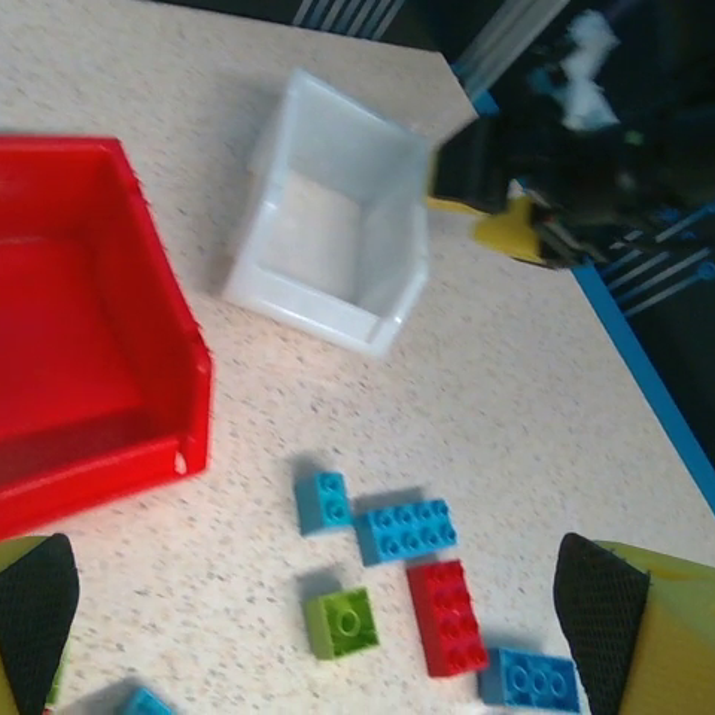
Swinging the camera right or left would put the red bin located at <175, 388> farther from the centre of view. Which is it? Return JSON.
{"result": "right"}
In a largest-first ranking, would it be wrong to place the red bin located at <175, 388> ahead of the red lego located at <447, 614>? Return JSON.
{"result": "no"}
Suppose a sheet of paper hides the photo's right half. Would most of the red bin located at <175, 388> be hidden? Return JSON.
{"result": "no"}
